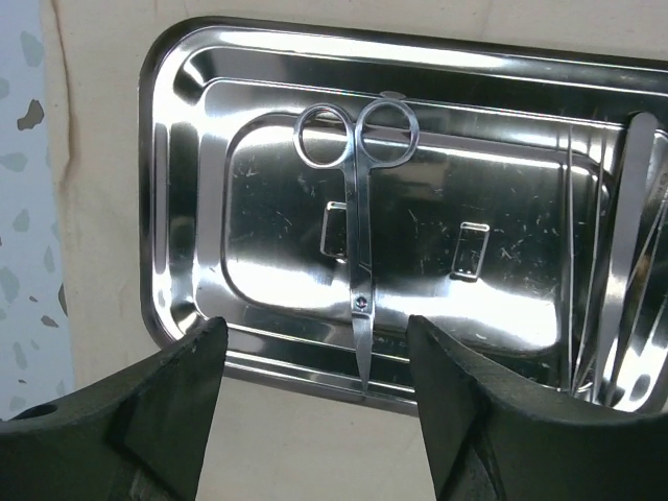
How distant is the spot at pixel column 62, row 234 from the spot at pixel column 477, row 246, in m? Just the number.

0.212

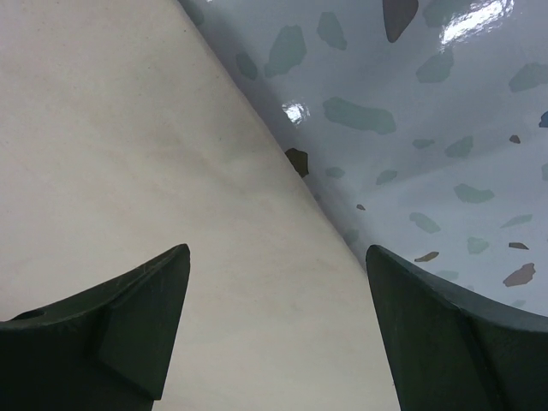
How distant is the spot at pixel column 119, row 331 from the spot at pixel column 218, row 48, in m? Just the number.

0.108

